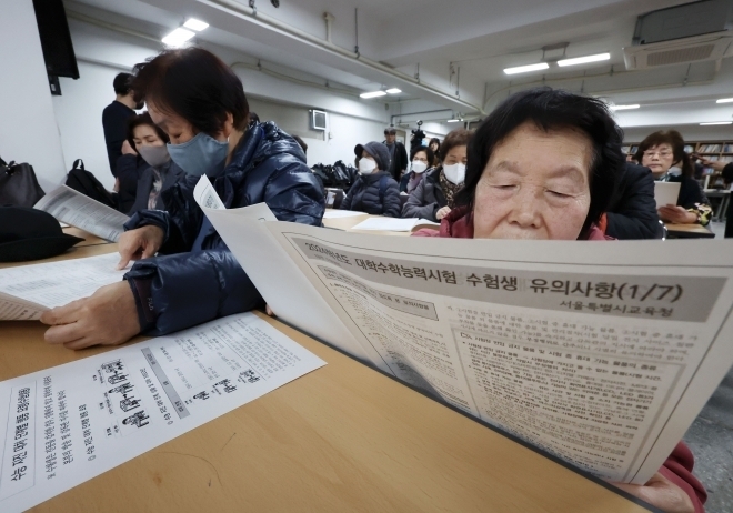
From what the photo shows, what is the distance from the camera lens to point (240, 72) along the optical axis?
5.70 metres

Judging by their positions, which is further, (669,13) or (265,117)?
(265,117)

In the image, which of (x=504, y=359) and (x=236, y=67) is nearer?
(x=504, y=359)

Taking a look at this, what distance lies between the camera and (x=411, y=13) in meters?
4.13

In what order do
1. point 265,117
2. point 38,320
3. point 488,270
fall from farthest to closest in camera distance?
point 265,117, point 38,320, point 488,270

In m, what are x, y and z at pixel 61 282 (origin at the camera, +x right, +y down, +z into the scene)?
(-0.61, 0.05, 0.64)

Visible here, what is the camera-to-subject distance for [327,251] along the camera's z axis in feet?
1.08

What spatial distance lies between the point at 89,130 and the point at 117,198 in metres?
3.35

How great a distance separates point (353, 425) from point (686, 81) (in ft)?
30.2

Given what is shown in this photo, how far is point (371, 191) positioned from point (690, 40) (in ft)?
13.8

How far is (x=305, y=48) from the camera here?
12.7 ft

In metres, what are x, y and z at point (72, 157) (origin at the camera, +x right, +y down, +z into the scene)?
(-3.96, -1.34, 4.36)

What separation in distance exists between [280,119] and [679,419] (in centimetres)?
762

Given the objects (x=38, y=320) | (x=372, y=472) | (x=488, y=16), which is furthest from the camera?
(x=488, y=16)

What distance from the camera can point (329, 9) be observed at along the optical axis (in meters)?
3.77

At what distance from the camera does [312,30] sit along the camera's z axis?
3.67 meters

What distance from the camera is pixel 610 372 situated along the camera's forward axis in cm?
22

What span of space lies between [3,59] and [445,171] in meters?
2.91

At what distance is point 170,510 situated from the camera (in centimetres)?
24

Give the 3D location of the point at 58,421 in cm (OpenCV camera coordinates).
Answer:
(-30, 16, 32)

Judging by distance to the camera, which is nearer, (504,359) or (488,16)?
(504,359)

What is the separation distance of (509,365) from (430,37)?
4.78 m

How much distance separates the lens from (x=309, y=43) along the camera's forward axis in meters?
3.72
